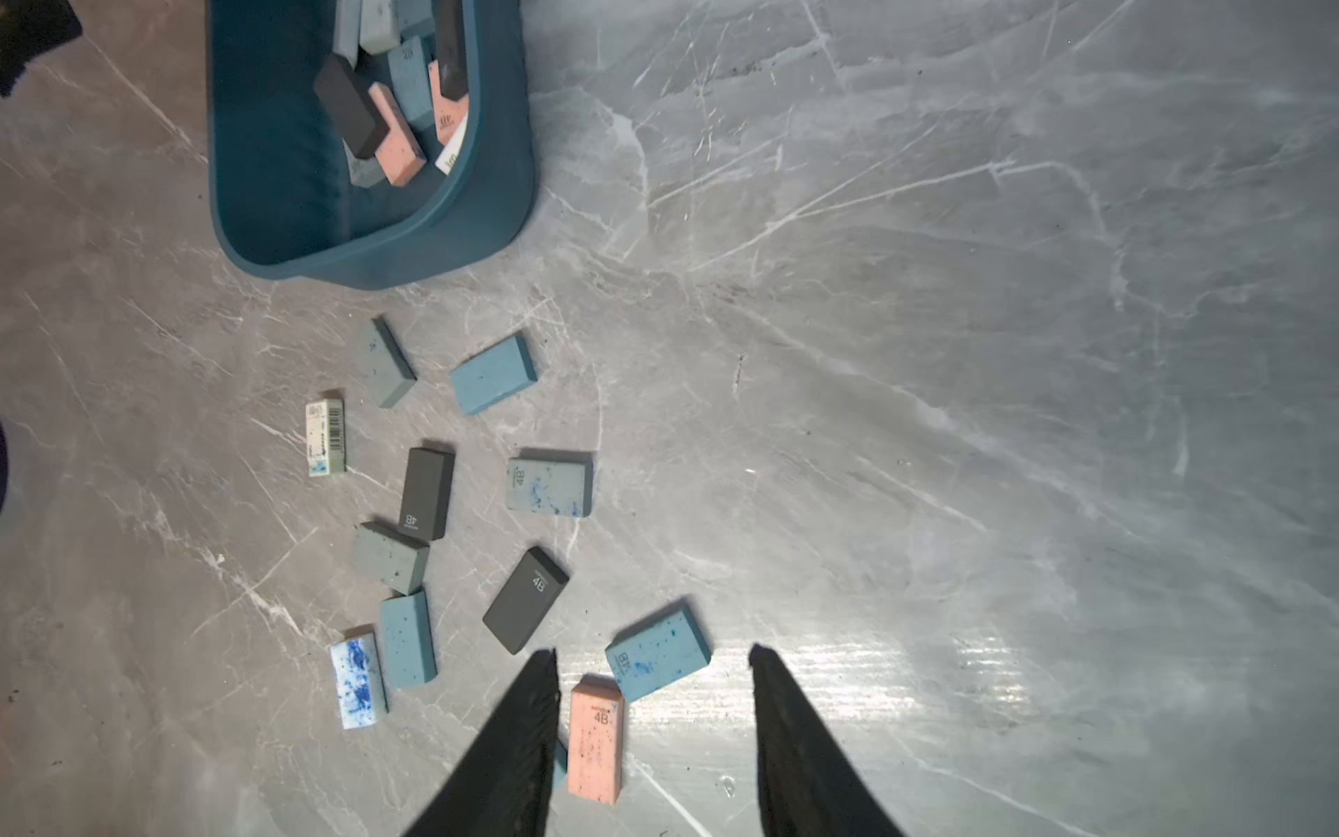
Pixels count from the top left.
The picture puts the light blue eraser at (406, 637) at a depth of 10.1 inches.
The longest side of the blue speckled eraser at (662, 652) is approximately 1.8 inches.
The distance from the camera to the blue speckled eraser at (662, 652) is 8.4 inches.
